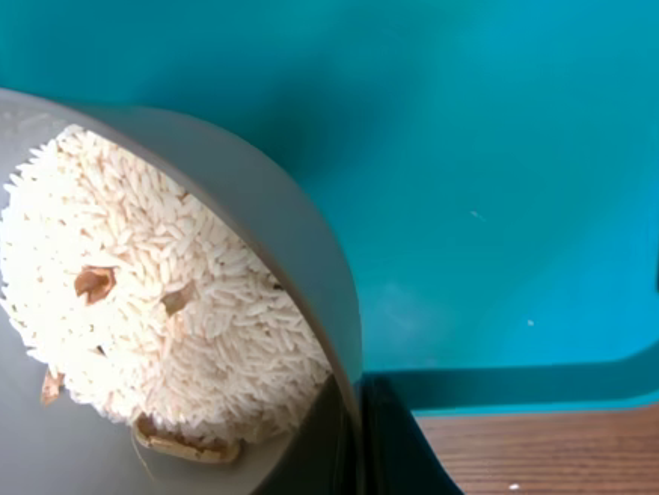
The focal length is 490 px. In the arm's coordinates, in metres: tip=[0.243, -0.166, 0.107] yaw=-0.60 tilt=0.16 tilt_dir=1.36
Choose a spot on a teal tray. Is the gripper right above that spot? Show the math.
Teal tray: pixel (447, 80)
Going straight down, the gripper lands at: (375, 224)
Gap right in the picture ≈ 0.026 m
Gap up in the picture ≈ 0.058 m
Picture right, in the arm's axes = (cos(yaw), sin(yaw)) = (cos(-0.60), sin(-0.60)) = (0.825, -0.565)
Picture up, in the arm's axes = (-sin(yaw), cos(yaw)) = (0.565, 0.825)
Move = gap right × picture right + gap up × picture up = 0.026 × (0.825, -0.565) + 0.058 × (0.565, 0.825) = (0.054, 0.033) m
New position = tip + move = (0.243, -0.166) + (0.054, 0.033) = (0.297, -0.133) m
Length of the move = √(0.054² + 0.033²) = 0.063 m
Lined up (within 0.02 m)? 0.063 ≥ 0.02, so no
